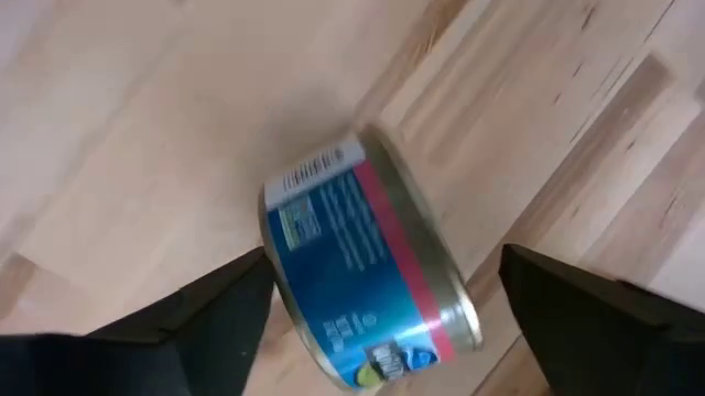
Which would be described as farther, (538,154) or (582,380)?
(538,154)

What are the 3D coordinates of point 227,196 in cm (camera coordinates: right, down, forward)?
(-5.9, -0.1, 16.2)

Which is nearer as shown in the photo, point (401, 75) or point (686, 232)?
point (401, 75)

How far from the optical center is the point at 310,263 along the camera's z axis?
92 millimetres

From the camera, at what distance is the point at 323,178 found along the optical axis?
3.92 inches

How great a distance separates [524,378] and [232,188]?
18.3 cm

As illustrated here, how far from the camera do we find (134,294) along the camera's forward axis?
0.533 feet

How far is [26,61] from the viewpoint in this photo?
144 millimetres

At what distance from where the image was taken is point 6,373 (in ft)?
0.120

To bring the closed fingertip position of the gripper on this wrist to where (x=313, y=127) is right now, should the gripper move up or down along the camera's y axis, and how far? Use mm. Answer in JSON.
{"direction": "up", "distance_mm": 51}

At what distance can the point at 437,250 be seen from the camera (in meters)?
0.088

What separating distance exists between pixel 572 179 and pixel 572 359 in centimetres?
13.1

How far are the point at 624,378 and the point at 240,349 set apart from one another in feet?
0.253

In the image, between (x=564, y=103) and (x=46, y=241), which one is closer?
(x=46, y=241)

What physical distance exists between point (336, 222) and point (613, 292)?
6.3cm

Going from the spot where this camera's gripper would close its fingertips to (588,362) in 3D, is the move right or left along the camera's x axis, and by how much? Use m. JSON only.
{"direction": "right", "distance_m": 0.036}

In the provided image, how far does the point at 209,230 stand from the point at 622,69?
215 mm

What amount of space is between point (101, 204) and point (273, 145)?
3.10 inches

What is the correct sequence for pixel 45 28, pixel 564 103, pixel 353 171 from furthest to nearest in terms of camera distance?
pixel 564 103 > pixel 45 28 > pixel 353 171

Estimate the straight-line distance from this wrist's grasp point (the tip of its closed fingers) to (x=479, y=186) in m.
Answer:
0.087

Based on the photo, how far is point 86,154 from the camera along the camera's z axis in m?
0.152

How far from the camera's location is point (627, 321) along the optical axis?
6.3 centimetres

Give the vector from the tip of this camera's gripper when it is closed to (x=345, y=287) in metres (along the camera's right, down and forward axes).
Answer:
(-0.014, 0.003, -0.020)

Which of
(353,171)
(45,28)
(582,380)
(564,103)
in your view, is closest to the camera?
(582,380)

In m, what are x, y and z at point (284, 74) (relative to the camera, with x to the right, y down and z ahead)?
(-0.033, -0.055, 0.158)

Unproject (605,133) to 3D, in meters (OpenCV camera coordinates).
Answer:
(0.125, -0.033, 0.182)

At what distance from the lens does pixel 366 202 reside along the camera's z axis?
9.2 centimetres
